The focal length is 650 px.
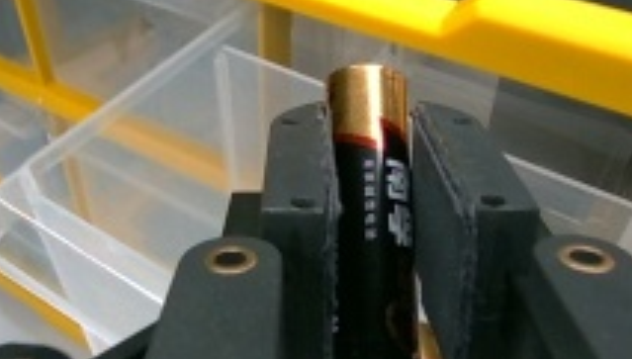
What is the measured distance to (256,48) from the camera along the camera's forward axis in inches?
7.86

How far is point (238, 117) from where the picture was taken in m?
0.19

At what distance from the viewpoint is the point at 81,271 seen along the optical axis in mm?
128

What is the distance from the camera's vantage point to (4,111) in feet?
1.01

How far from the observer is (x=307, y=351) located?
0.08 metres

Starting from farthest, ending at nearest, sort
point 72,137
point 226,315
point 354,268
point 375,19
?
point 375,19 → point 72,137 → point 354,268 → point 226,315

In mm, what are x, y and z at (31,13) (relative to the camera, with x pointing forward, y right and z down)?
(261, -118, -69)

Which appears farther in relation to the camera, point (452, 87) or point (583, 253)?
point (452, 87)

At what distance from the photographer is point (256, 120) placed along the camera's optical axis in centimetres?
18.5

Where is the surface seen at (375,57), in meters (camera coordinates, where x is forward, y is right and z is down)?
(0.188, 0.018, -0.036)

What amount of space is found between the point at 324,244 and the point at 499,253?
0.02m

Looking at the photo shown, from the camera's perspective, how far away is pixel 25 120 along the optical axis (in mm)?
304

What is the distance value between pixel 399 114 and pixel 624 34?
59mm

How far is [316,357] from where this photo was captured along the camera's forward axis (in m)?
0.08

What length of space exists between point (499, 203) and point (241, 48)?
0.13 metres

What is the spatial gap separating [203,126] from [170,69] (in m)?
0.03

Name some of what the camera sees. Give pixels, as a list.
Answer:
- pulled-out clear drawer [120, 194]
